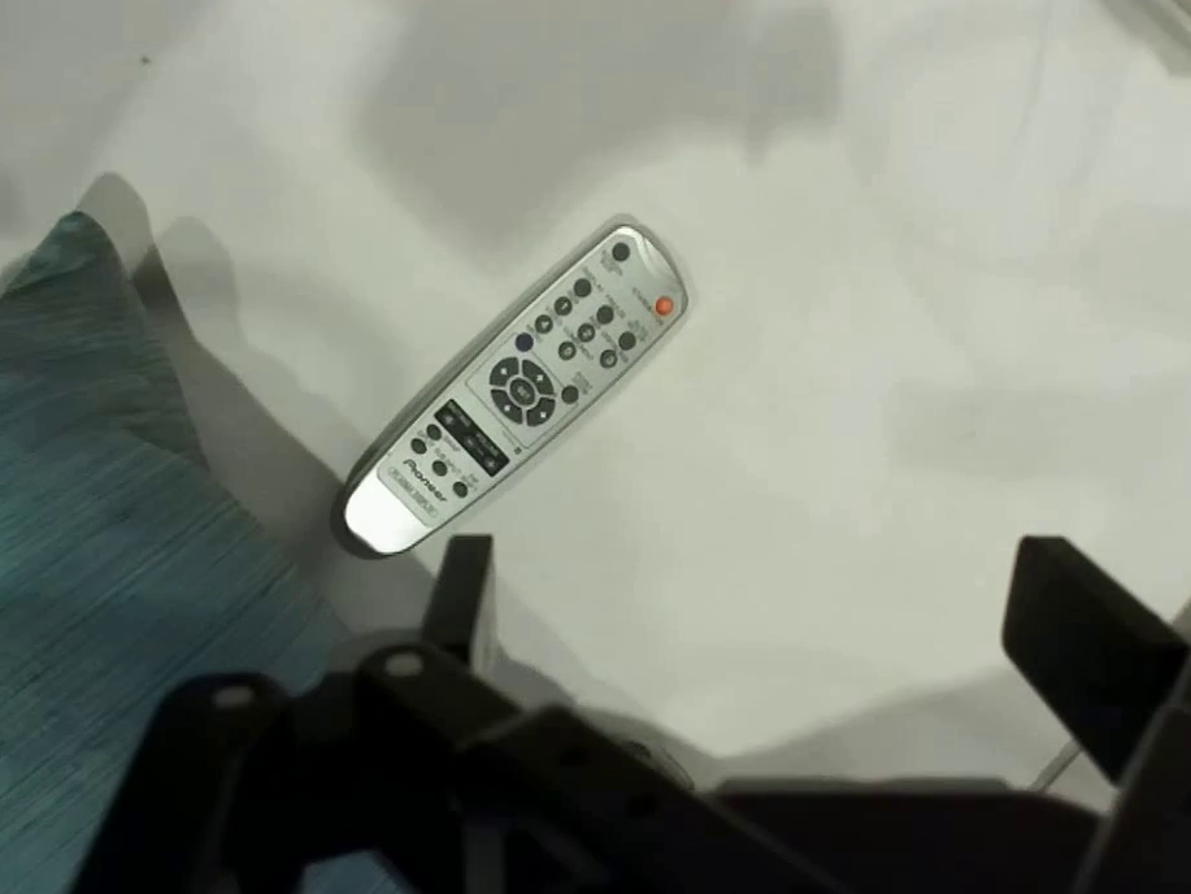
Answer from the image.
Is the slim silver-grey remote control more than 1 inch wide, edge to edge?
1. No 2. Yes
2.

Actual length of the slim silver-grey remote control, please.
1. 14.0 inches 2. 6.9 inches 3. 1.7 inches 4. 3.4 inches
2.

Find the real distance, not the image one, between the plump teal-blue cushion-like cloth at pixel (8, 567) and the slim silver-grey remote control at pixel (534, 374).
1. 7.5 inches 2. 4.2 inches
1.

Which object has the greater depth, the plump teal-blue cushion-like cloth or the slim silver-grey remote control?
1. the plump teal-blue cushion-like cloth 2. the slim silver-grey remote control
2.

